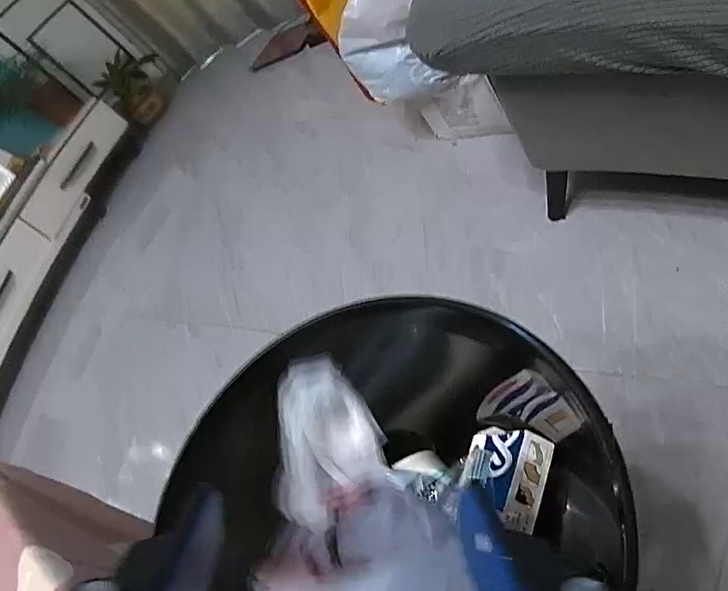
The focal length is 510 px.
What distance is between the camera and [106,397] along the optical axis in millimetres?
1127

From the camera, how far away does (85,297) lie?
4.998ft

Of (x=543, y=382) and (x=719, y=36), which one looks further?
(x=719, y=36)

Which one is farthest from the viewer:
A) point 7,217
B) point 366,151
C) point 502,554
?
point 7,217

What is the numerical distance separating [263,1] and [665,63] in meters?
1.976

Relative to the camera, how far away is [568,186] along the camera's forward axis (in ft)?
2.413

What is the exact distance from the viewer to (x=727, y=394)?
464 mm

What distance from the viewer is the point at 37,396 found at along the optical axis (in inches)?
54.63

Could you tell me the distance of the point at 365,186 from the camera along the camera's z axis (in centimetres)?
99.8

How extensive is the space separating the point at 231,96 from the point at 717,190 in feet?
5.300

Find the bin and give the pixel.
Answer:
(400,305)

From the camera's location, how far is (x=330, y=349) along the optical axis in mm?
246

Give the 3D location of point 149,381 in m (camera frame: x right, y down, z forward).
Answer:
(-0.473, 0.180, 1.051)

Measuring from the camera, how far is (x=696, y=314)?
0.531 m

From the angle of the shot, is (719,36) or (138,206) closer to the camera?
(719,36)

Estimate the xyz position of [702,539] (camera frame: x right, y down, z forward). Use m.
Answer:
(0.355, 0.236, 0.400)

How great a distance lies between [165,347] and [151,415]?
165mm

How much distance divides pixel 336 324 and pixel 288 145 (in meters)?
1.126
